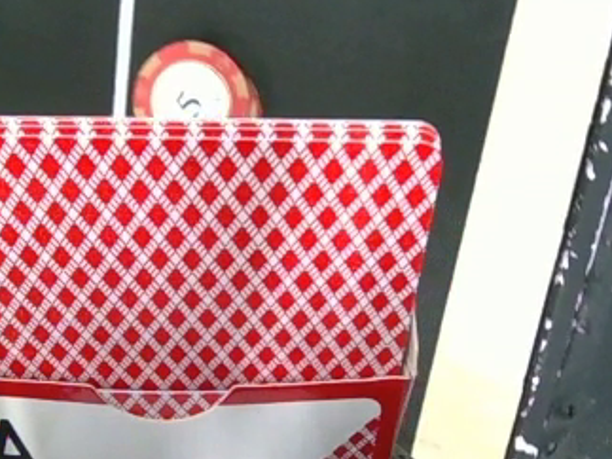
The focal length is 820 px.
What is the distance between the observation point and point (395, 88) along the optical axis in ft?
0.96

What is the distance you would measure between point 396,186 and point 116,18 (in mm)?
215

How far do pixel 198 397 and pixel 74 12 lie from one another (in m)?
0.21

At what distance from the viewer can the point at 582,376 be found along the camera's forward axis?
0.32 metres

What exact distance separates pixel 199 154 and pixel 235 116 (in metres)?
0.19

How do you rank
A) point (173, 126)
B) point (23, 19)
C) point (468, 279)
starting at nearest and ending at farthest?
point (173, 126)
point (23, 19)
point (468, 279)

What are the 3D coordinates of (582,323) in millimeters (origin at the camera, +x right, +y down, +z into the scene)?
(102, 36, 314)

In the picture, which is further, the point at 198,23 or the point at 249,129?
the point at 198,23

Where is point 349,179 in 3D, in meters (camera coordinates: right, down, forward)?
(0.005, -0.006, 0.095)

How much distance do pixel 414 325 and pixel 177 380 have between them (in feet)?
0.10

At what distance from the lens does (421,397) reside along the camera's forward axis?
1.061ft

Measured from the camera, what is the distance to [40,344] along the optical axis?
103mm

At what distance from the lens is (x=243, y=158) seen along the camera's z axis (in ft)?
0.31

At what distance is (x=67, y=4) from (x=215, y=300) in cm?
21.4

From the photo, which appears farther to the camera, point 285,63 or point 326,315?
point 285,63

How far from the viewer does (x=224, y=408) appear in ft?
0.35

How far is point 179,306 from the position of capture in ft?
0.33

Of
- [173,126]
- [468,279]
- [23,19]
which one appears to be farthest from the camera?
[468,279]

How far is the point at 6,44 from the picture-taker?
0.943 feet

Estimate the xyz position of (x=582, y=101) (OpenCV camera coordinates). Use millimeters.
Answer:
(93, -43, 294)

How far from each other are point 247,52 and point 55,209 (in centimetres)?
20.3

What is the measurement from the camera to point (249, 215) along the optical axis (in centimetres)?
9.7
